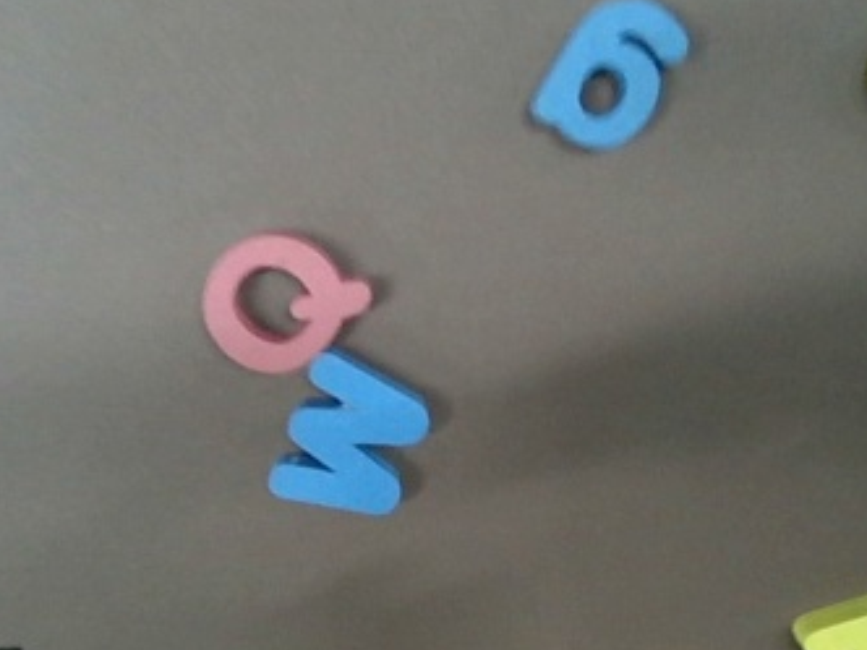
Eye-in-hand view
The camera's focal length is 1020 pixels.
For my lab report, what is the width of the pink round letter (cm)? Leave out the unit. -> 3.4
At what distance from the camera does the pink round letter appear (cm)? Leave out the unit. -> 23.4
